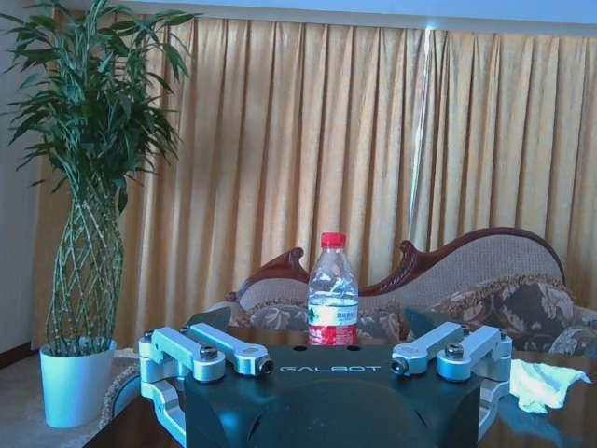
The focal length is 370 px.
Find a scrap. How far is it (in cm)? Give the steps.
Location: (546, 385)
Edges: (544, 413), (551, 366)
Size in pixels = sqrt((551 - 544)**2 + (413 - 366)**2) = 48 px
Real size ~ 6.3 cm
Distance from the camera = focal length * real size / size in pixels = 370 * 6.3 / 48 = 48.6 cm
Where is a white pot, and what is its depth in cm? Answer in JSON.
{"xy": [75, 383], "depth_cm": 169.0}
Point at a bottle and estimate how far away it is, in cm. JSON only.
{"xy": [334, 298], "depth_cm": 46.1}
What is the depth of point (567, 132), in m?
2.403
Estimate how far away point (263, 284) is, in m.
1.862
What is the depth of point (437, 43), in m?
2.421
